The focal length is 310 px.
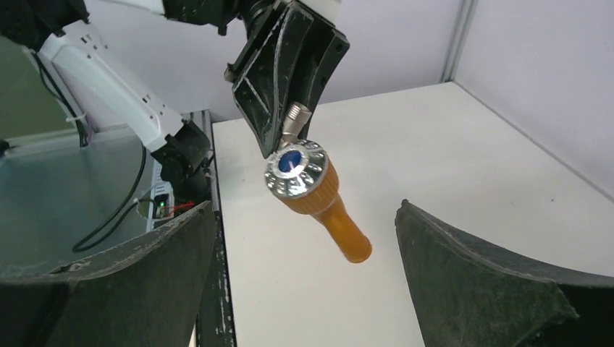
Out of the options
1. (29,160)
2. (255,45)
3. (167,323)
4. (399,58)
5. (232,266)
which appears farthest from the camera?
(399,58)

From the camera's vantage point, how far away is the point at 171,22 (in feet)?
2.263

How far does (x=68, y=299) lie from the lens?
5.7cm

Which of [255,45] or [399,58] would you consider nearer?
[255,45]

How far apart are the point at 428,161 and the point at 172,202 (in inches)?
20.68

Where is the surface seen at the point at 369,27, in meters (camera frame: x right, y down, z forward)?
(0.156, -0.379, 0.807)

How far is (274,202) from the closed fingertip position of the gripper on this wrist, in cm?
45.2

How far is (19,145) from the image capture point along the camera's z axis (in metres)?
0.745

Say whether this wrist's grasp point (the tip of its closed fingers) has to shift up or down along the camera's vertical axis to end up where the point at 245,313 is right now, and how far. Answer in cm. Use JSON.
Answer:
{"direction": "down", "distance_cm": 18.3}

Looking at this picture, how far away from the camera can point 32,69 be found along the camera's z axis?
0.679 metres

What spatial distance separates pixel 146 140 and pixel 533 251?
2.114 ft

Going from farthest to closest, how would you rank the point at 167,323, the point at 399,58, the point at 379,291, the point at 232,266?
the point at 399,58, the point at 232,266, the point at 379,291, the point at 167,323

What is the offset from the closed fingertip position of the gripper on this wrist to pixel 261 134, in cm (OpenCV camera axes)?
(-4.0, -5.1, 12.0)

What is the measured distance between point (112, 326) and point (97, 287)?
0.47 inches

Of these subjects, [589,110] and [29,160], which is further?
[29,160]

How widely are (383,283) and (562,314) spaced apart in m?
0.443

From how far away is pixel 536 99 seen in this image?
0.698 metres

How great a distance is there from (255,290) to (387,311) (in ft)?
0.634

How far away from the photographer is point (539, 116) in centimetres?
69.7

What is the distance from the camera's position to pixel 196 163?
0.525 metres

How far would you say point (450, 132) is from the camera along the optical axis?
28.92 inches

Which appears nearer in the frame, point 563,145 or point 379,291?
point 379,291

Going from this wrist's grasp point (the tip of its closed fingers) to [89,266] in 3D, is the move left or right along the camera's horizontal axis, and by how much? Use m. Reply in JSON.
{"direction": "left", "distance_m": 0.053}

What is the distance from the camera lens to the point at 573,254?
0.492m

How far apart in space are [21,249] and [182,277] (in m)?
0.627

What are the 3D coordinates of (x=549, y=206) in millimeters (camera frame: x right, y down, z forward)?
(438, 60, 565)

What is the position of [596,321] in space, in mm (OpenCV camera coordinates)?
(46, 24, 50)
